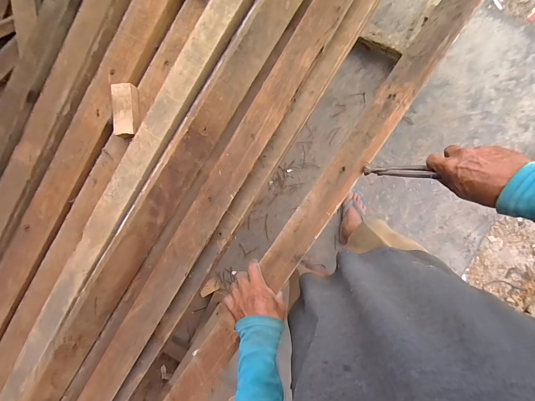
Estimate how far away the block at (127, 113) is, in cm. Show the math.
Edges: (124, 82), (127, 137)
Actual size ≈ 9.7 cm
Apparent size = √((127 - 124)² + (137 - 82)²) = 55 px
Focal length ≈ 270 px
Depth = focal length · actual size / apparent size = 270 · 9.7 / 55 = 47.6 cm
